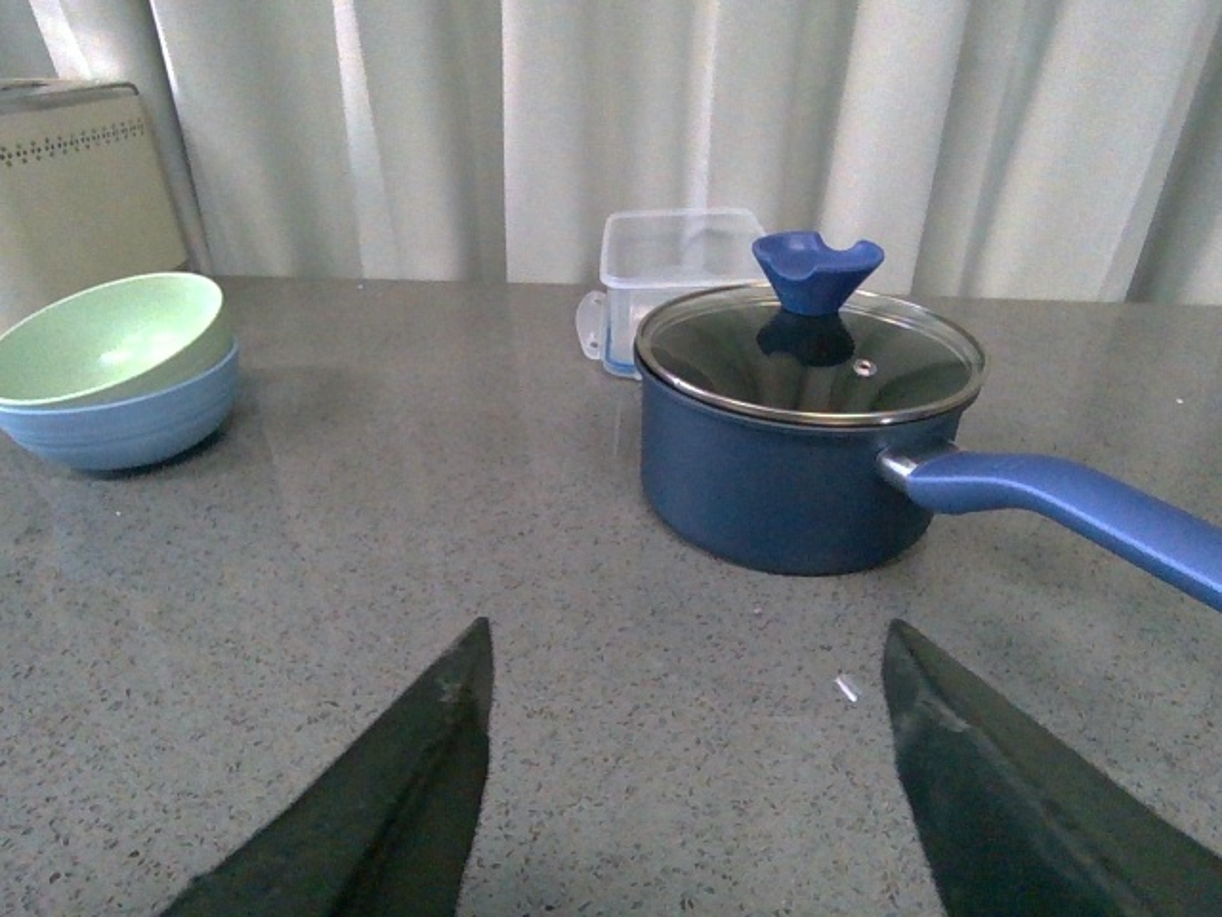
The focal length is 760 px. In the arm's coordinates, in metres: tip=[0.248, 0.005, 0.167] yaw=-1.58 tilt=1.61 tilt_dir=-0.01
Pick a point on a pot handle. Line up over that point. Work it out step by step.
Pot handle: at (1156, 535)
Where the gripper would land: below the picture
Gap right in the picture ~ 0.160 m
Gap up in the picture ~ 0.122 m
Picture right, in the arm's axes = (cos(yaw), sin(yaw)) = (cos(-1.58), sin(-1.58)) = (-0.009, -1.000)
Picture up, in the arm's axes = (-sin(yaw), cos(yaw)) = (1.000, -0.009)
Move = gap right * picture right + gap up * picture up = 0.160 * (-0.009, -1.000) + 0.122 * (1.000, -0.009) = (0.121, -0.161) m
New position = tip + move = (0.248, 0.005) + (0.121, -0.161) = (0.369, -0.156) m
Length of the move = sqrt(0.121**2 + (-0.161)**2) = 0.201 m
Lined up before moving (within 0.02 m)? 0.201 >= 0.02, so no
